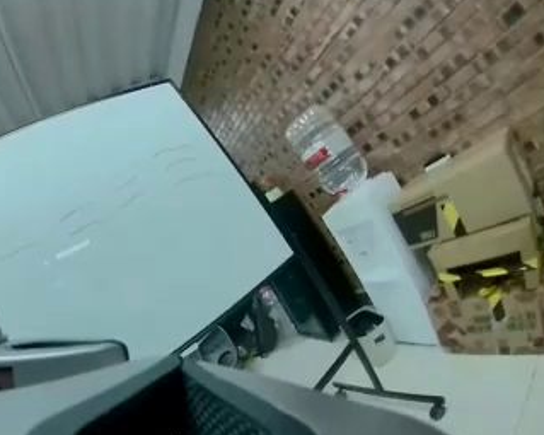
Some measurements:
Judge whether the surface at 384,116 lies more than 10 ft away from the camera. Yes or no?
No.
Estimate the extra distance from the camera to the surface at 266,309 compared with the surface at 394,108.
2.9 ft.
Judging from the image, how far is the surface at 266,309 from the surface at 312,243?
2.2 ft.
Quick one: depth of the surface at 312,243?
6.2 ft.
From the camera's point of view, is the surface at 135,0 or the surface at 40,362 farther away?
The surface at 135,0.
